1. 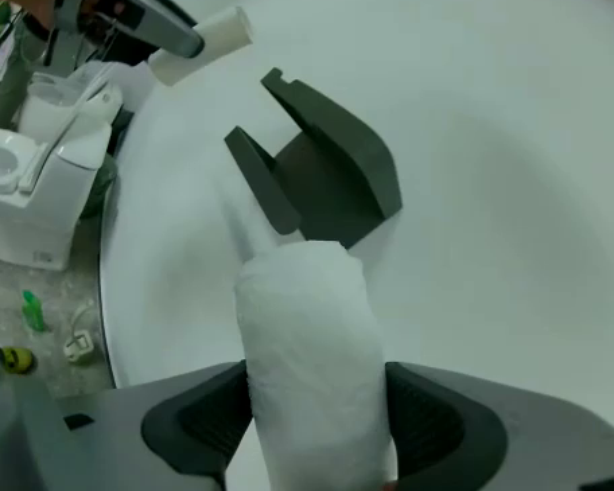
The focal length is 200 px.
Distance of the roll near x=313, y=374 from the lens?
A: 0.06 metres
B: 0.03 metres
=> A: 0.06 metres
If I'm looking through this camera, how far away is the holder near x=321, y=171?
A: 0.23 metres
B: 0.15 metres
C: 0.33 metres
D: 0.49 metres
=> A: 0.23 metres
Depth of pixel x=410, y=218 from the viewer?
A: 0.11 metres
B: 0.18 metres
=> B: 0.18 metres
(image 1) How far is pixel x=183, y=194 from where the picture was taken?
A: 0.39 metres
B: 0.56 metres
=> A: 0.39 metres
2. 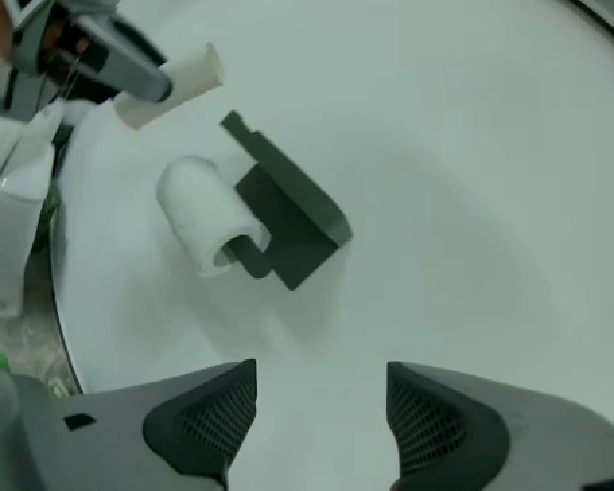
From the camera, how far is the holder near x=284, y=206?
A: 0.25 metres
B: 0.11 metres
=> A: 0.25 metres
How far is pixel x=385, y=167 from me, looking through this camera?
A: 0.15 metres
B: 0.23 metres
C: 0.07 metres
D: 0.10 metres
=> B: 0.23 metres
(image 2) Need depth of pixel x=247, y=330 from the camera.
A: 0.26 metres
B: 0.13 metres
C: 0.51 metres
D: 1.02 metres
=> A: 0.26 metres
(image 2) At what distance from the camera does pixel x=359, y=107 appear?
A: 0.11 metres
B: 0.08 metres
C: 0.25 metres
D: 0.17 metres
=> C: 0.25 metres
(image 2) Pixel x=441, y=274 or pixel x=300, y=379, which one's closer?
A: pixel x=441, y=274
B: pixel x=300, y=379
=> A: pixel x=441, y=274
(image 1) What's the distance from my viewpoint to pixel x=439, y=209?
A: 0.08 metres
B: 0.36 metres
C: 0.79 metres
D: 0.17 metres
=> D: 0.17 metres
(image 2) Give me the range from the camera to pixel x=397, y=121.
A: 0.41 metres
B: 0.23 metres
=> B: 0.23 metres
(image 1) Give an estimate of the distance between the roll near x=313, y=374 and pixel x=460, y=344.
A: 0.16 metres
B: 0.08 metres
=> A: 0.16 metres
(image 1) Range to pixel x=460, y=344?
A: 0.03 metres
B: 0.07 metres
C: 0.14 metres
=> C: 0.14 metres
